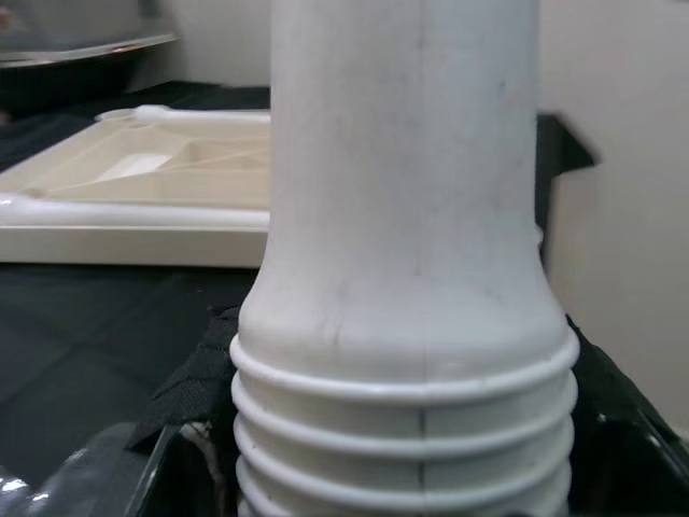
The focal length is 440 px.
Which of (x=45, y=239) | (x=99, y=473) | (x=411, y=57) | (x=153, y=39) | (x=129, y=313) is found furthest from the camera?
(x=153, y=39)

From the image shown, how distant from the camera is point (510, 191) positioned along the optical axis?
0.06 m

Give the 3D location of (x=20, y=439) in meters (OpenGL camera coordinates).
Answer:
(-0.173, -0.095, -0.230)

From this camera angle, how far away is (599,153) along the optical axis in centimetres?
70.6

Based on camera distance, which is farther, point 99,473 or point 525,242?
point 99,473

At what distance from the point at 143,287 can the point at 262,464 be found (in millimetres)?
314

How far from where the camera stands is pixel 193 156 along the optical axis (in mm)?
514

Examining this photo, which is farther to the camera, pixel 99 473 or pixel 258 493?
pixel 99 473

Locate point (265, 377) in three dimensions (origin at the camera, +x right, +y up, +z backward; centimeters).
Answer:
(-1.1, -1.6, -5.9)

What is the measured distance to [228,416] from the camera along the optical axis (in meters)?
0.07

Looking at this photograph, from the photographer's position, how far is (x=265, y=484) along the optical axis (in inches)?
2.39

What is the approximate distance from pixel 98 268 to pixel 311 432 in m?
0.36

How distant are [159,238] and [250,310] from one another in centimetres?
30.7

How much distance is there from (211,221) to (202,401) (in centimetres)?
30.4

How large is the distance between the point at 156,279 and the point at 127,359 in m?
0.08

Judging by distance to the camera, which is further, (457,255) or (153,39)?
(153,39)

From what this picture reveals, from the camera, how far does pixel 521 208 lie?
6.2cm

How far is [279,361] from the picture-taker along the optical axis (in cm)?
5.8

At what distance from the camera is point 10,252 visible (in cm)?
35.8

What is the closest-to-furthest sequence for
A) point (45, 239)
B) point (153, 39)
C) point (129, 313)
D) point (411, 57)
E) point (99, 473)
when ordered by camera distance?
point (411, 57)
point (99, 473)
point (129, 313)
point (45, 239)
point (153, 39)

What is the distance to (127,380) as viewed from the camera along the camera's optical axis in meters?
0.26

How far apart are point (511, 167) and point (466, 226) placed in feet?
0.04

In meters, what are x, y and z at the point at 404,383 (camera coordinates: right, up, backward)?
(0.007, -0.015, -0.053)
